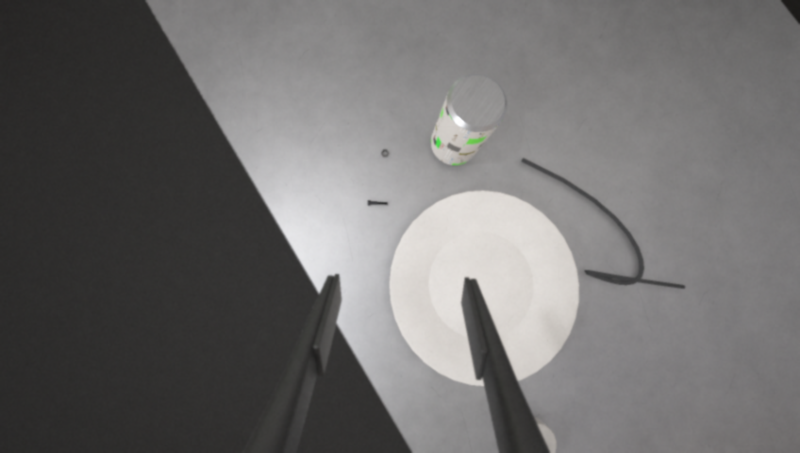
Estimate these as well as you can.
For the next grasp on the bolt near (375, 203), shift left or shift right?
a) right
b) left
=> b
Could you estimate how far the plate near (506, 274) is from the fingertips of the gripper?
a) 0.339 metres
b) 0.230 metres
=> a
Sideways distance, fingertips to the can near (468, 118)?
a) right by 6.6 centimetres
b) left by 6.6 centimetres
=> a
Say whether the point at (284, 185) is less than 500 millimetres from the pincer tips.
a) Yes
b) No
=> a
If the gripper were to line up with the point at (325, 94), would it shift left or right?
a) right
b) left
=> b
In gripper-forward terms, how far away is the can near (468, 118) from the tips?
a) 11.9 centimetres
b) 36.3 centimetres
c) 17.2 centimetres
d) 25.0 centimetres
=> d
